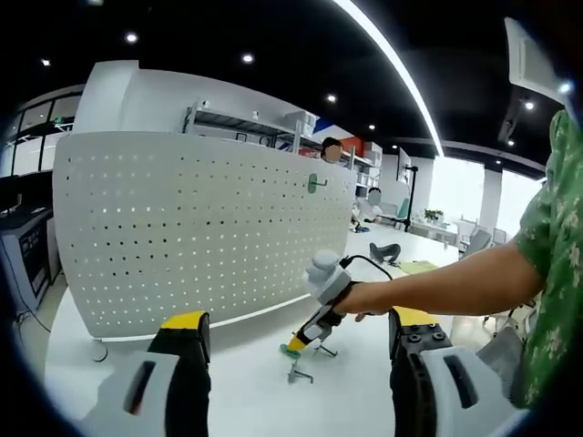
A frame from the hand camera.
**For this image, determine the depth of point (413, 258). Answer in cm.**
approximately 97.7 centimeters

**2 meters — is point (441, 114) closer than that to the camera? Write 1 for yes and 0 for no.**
0

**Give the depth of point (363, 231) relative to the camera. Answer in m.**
approximately 1.541 meters

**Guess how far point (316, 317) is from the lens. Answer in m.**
approximately 0.286 meters

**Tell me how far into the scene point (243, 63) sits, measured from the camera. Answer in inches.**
approximately 79.7 inches

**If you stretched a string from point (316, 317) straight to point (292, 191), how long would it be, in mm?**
approximately 253 millimeters

